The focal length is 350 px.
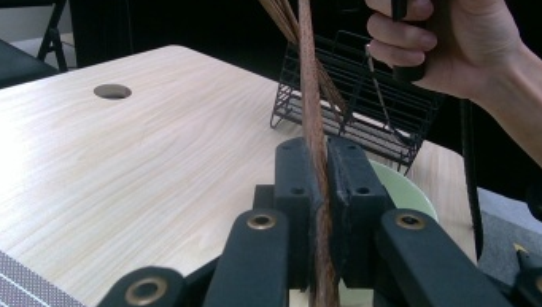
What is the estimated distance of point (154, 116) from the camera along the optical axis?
0.47m

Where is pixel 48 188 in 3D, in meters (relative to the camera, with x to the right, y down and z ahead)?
(-0.207, 0.033, 0.328)

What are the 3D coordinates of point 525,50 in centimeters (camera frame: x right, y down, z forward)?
(18.4, -7.5, 23.9)

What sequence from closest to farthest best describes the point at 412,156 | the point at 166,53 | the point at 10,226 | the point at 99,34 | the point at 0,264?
the point at 0,264 → the point at 10,226 → the point at 412,156 → the point at 166,53 → the point at 99,34

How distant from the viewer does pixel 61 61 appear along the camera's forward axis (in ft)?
3.45

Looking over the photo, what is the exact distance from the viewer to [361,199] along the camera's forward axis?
0.238 ft

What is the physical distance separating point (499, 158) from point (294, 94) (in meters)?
1.09

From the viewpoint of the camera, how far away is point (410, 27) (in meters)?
0.24

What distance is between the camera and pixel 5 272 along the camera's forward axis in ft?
0.84

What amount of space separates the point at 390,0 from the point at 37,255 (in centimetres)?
32.2

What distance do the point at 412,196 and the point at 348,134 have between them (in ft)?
0.79

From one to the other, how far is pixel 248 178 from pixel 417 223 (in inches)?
13.28

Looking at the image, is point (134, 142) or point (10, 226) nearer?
point (10, 226)

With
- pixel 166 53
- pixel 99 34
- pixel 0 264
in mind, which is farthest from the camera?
pixel 99 34

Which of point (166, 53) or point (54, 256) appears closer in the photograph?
point (54, 256)

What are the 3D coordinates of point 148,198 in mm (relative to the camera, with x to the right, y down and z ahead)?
(-120, 44, 344)

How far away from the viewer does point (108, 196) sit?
1.098ft

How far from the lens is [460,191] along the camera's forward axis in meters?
0.48

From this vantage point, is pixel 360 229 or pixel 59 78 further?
pixel 59 78

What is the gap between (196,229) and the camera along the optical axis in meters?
0.32

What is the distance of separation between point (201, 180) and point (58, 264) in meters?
0.15

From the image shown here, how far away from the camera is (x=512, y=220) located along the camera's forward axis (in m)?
1.62

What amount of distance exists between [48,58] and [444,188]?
115.7 cm
